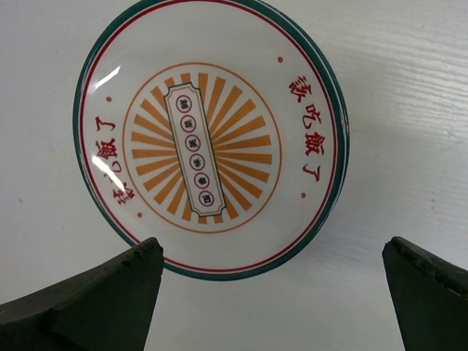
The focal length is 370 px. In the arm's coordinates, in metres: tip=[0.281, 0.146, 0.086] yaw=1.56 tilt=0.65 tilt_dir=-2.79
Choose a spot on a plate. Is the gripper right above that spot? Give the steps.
Plate: pixel (211, 123)
Spot straight below the gripper: (306, 197)
Error right in the picture: about -0.060 m
Error up in the picture: about 0.043 m
Picture right, in the arm's axes = (cos(yaw), sin(yaw)) = (cos(1.56), sin(1.56)) = (0.011, 1.000)
Picture up, in the arm's axes = (-sin(yaw), cos(yaw)) = (-1.000, 0.011)
Move = error right * picture right + error up * picture up = -0.060 * (0.011, 1.000) + 0.043 * (-1.000, 0.011) = (-0.044, -0.060) m
Goal = tip + move = (0.281, 0.146) + (-0.044, -0.060) = (0.237, 0.086) m
Distance to move = sqrt((-0.044)^2 + (-0.060)^2) = 0.074 m
Lined up (within 0.02 m)? 0.074 >= 0.02, so no
